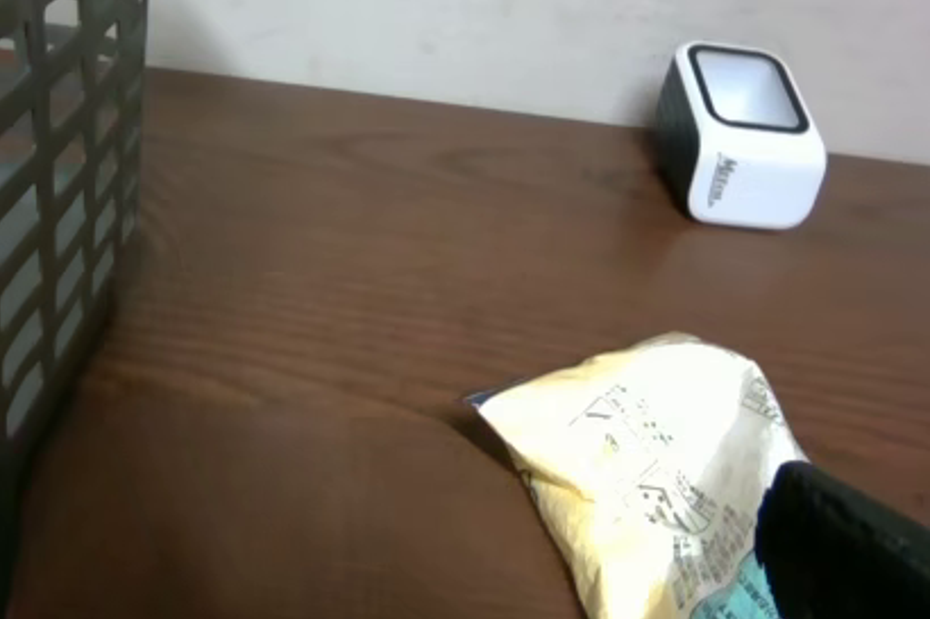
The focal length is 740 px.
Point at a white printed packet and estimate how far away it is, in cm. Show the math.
Position in the image: (645, 434)
Edge pixels: (565, 557), (794, 442)
Size in pixels = √((794 − 565)² + (557 − 442)²) = 256 px
Real size ≈ 9.1 cm
Distance from the camera = focal length × real size / size in pixels = 740 × 9.1 / 256 = 26.3 cm
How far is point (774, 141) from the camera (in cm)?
45.7
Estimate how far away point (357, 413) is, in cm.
30.9
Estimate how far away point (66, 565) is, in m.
0.236
